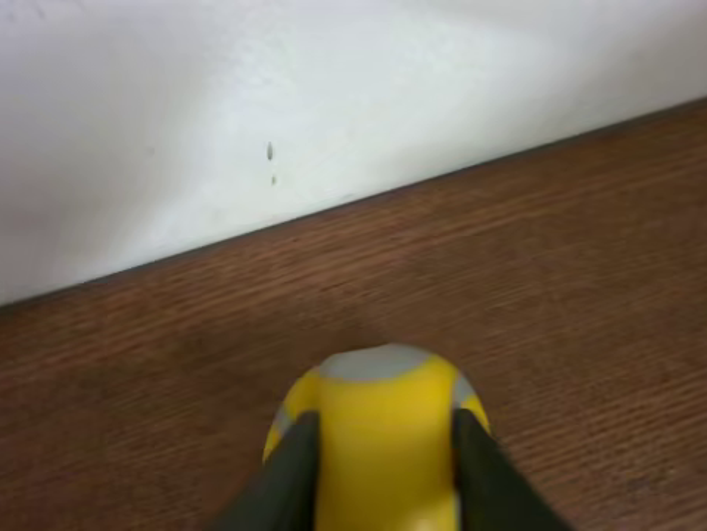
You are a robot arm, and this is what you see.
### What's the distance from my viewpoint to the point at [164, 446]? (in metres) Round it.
0.15 m, roughly.

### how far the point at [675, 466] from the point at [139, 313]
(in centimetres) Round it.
Close to 17 cm.

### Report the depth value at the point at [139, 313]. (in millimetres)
I'd say 165 mm.

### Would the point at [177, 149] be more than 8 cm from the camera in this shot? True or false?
True

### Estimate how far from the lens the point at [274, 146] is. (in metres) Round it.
Looks like 0.14 m.

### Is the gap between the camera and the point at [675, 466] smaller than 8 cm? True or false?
False

